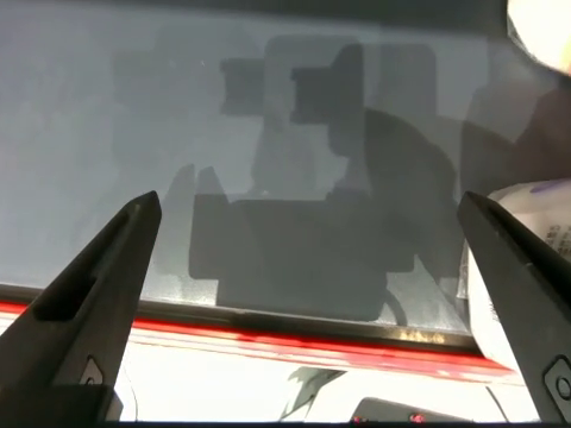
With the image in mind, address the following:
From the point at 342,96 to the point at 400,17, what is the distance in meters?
0.046

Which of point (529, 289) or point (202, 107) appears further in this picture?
point (202, 107)

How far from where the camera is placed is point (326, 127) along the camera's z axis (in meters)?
0.174

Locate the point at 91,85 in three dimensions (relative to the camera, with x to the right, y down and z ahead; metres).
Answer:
(-0.088, -0.059, 0.176)

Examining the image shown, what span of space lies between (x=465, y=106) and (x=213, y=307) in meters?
0.142

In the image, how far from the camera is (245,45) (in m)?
0.177

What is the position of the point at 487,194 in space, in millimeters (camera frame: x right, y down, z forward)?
(88, -8, 169)

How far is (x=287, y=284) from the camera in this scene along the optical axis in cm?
16.8

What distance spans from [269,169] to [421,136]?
69 millimetres

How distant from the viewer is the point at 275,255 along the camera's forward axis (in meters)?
0.169

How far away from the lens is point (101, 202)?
171 millimetres

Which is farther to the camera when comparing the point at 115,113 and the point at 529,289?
the point at 115,113

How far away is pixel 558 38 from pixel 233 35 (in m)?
0.135

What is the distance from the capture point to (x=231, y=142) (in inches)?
6.82

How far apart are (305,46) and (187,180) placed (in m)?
0.080

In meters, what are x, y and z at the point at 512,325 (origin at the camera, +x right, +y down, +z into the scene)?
(0.058, 0.029, 0.100)

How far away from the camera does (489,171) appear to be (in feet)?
0.560

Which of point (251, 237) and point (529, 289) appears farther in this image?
point (251, 237)

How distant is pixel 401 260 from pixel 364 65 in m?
0.088

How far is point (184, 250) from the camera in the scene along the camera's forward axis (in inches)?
6.64

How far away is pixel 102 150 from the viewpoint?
17.3 centimetres
